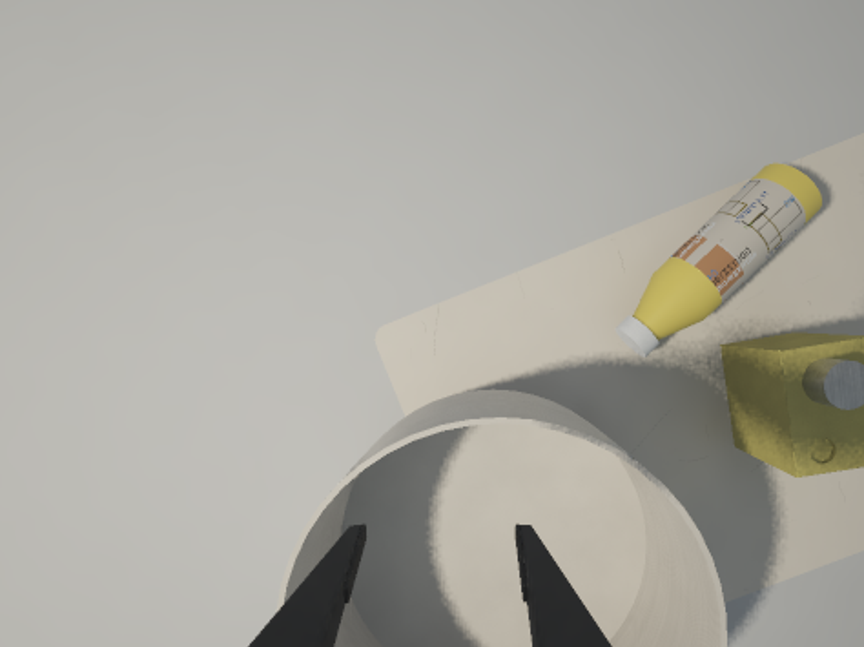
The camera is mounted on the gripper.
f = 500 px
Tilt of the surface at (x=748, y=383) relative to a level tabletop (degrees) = 90
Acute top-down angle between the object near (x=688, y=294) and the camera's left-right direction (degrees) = 44
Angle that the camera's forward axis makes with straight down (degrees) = 5
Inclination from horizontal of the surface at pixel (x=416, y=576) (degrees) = 0
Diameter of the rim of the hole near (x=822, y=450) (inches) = 0.6
